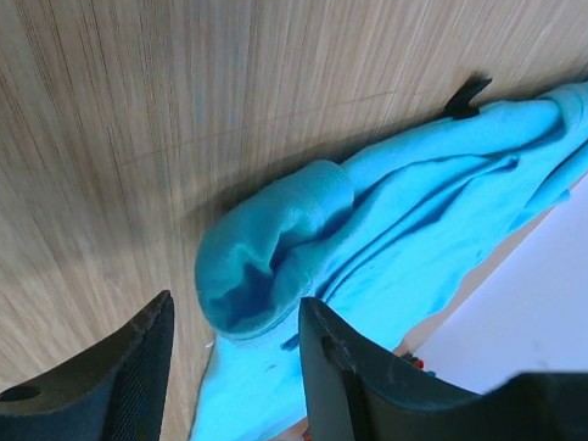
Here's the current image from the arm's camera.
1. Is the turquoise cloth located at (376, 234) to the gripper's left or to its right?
Easy: right.
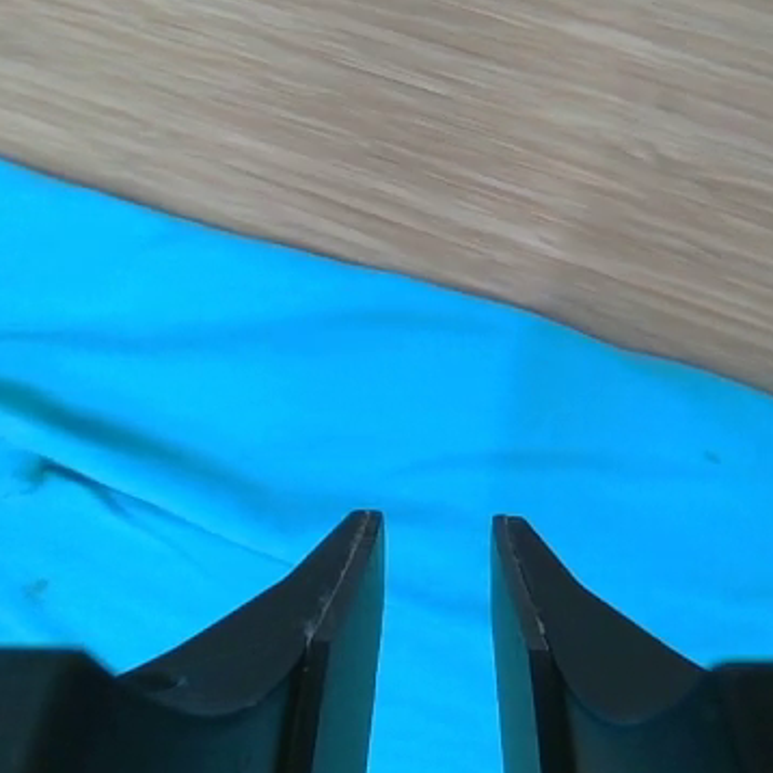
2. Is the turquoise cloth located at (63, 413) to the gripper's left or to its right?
Easy: left.
